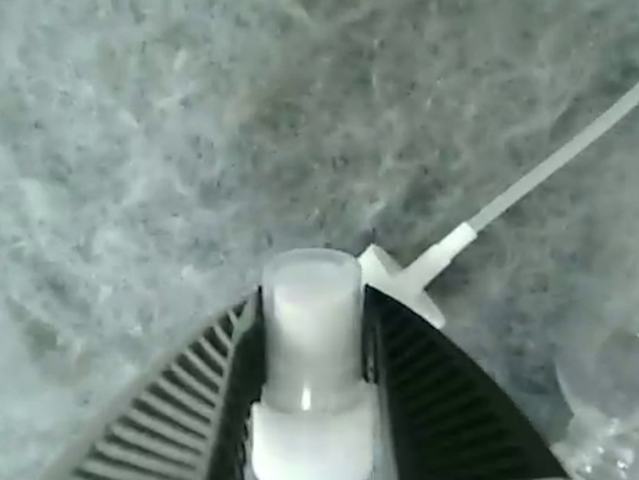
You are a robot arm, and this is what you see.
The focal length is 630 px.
lens-to-pixel column 422, row 331 distance (centimeters): 11.5
lens-to-pixel column 402, row 388 distance (centimeters): 10.0
lens-to-pixel column 24, row 475 distance (centimeters): 16.8
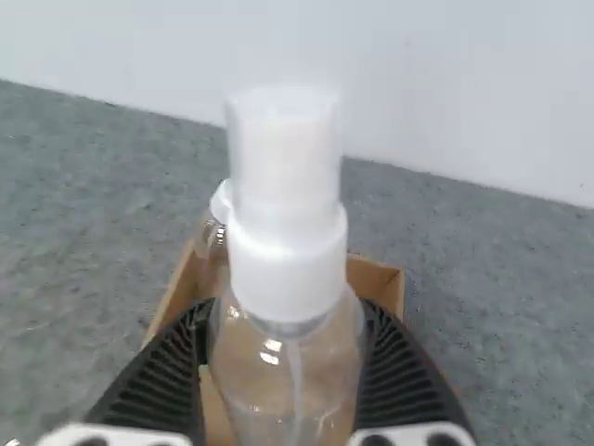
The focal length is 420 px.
lens-to-pixel column 373, row 399 distance (centimeters): 9.0
lens-to-pixel column 474, row 94 distance (centimeters): 48.7
lens-to-pixel column 571, row 137 distance (centimeters): 51.2
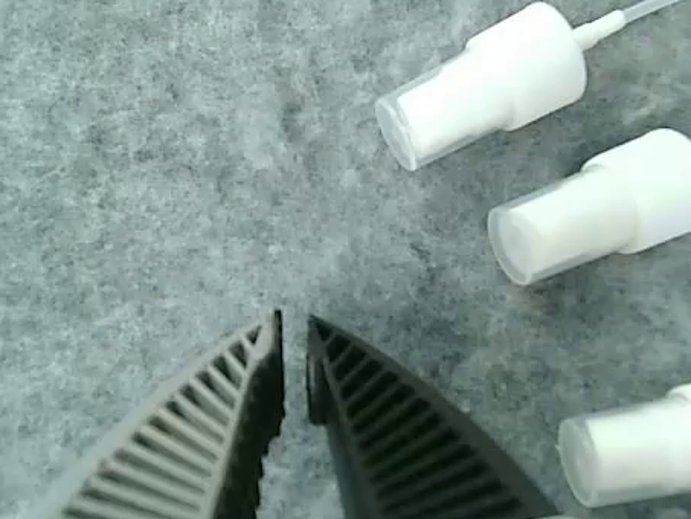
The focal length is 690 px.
lens-to-pixel column 258, row 110 distance (centimeters): 15.4
lens-to-pixel column 670, row 487 distance (centimeters): 12.7
lens-to-pixel column 461, row 51 distance (centimeters): 15.3
